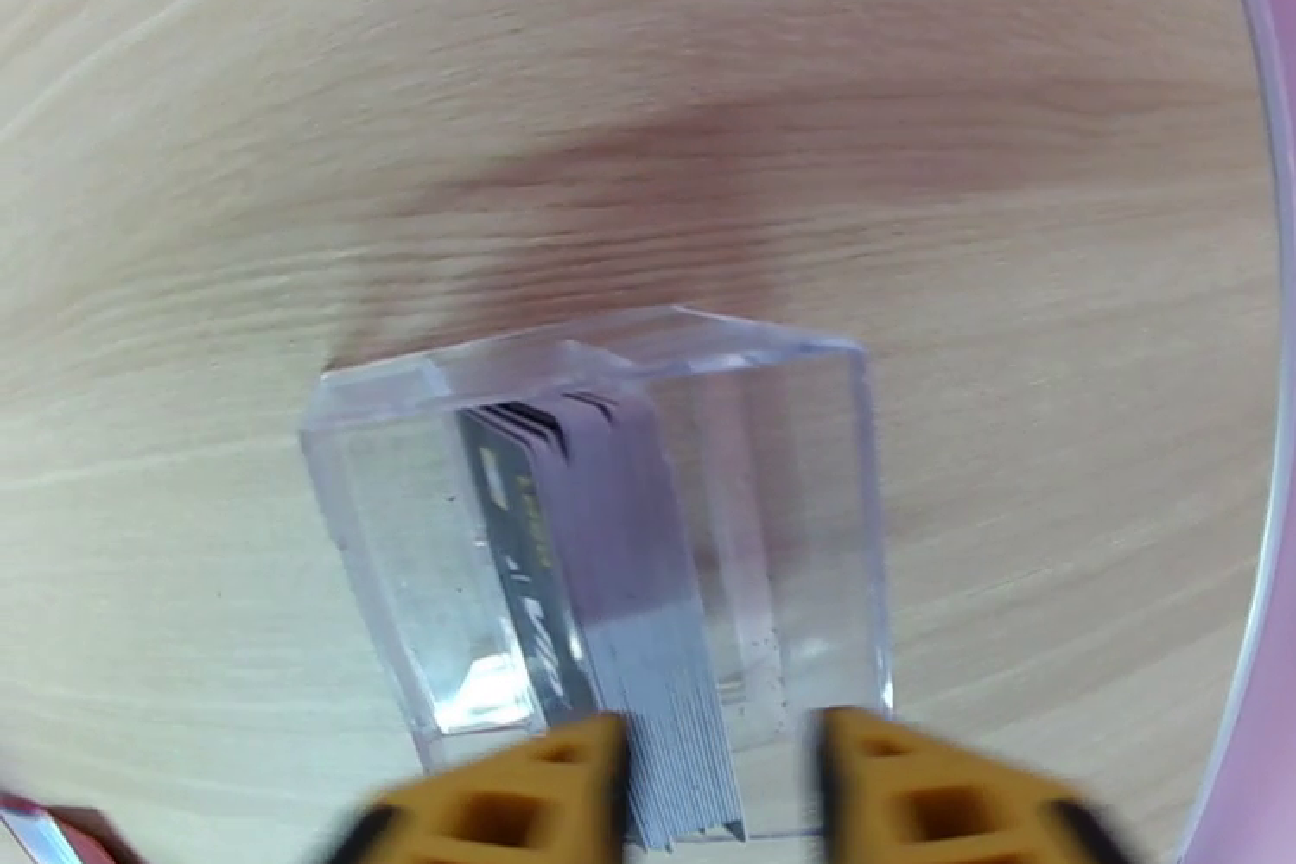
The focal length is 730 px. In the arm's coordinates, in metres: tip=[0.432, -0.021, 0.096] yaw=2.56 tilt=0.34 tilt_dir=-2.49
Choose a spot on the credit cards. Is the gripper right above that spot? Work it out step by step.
Credit cards: at (597, 578)
Going straight down, the gripper lands at: (715, 656)
Offset right in the image ≈ -0.018 m
Offset up in the image ≈ 0.016 m
Image right, in the arm's axes = (cos(yaw), sin(yaw)) = (cos(2.56), sin(2.56)) = (-0.836, 0.549)
Image up, in the arm's axes = (-sin(yaw), cos(yaw)) = (-0.549, -0.836)
Move = offset right × image right + offset up × image up = -0.018 × (-0.836, 0.549) + 0.016 × (-0.549, -0.836) = (0.006, -0.023) m
Target = tip + move = (0.432, -0.021) + (0.006, -0.023) = (0.438, -0.044) m
Length of the move = √(0.006² + (-0.023)²) = 0.024 m
Lined up (within 0.02 m)? 0.024 ≥ 0.02, so no
